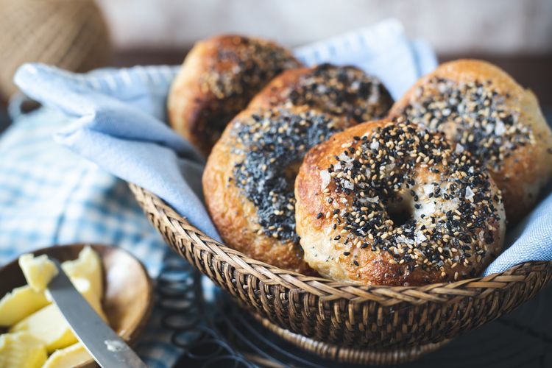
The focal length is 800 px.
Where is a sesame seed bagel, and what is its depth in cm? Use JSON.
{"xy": [395, 207], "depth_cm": 38.3}
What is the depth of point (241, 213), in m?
0.394
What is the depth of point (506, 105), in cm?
41.5
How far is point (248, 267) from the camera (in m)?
0.348
